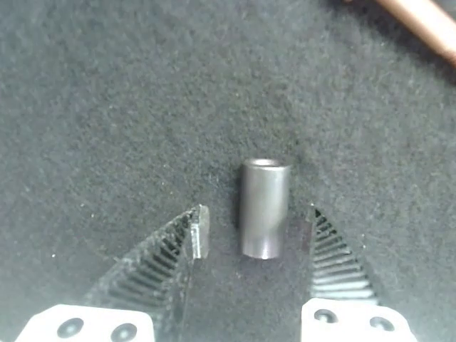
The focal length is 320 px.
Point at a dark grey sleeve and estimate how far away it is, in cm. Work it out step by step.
Location: (263, 208)
Endpoints: (260, 259), (267, 159)
Size in the image = √((267 - 260)² + (259 - 159)²) = 100 px
True size ≈ 4.1 cm
Distance from the camera = focal length × true size / size in the image = 320 × 4.1 / 100 = 13.1 cm
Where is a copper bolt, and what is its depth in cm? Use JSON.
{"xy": [427, 17], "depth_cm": 11.9}
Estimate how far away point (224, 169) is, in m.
0.143
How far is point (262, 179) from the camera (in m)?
0.127
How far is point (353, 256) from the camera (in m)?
0.098
